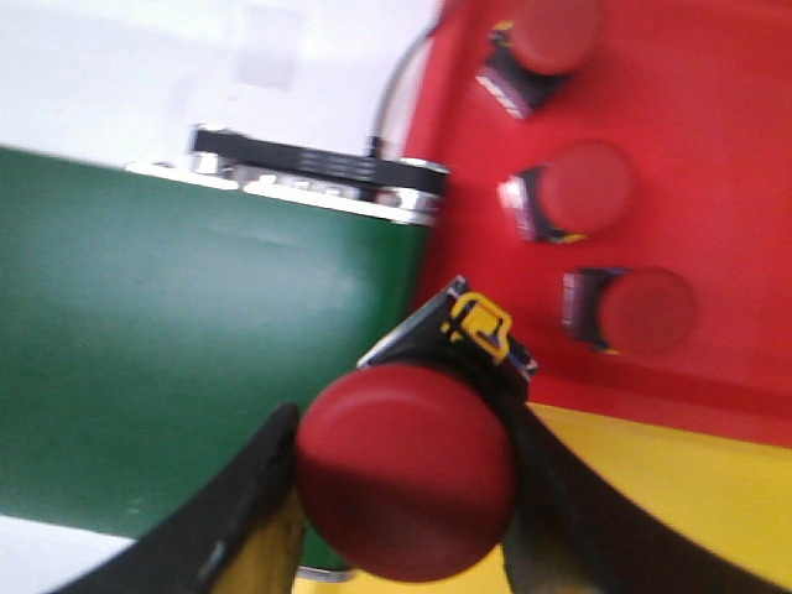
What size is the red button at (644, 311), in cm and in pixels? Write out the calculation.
Real span ≈ 3.9 cm
Edges: (598, 311), (697, 311)
Span in pixels = 697 − 598 = 99 px
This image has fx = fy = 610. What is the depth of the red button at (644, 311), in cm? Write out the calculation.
Distance = focal length × real span ÷ span in pixels = 610 × 3.9 ÷ 99 = 24.0 cm
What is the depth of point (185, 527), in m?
0.075
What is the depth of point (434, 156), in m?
0.302
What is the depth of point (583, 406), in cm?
29.1
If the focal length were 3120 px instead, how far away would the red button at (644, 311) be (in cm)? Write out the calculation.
Distance = focal length × real span ÷ span in pixels = 3120 × 3.9 ÷ 99 = 122.9 cm
